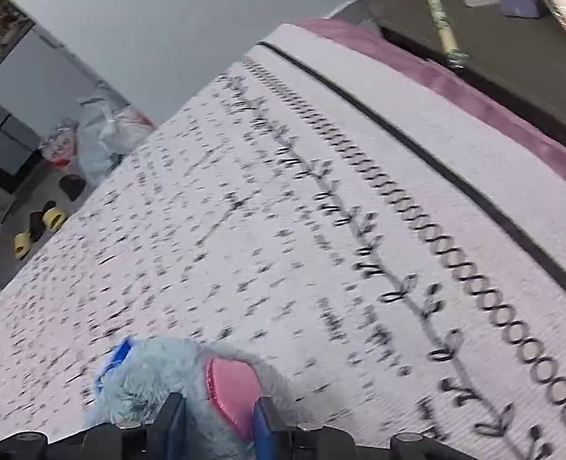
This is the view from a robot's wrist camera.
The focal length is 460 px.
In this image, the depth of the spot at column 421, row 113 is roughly 28.6cm.
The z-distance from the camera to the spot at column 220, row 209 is 37.4cm.
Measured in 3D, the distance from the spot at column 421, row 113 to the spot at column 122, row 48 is 127.5cm.
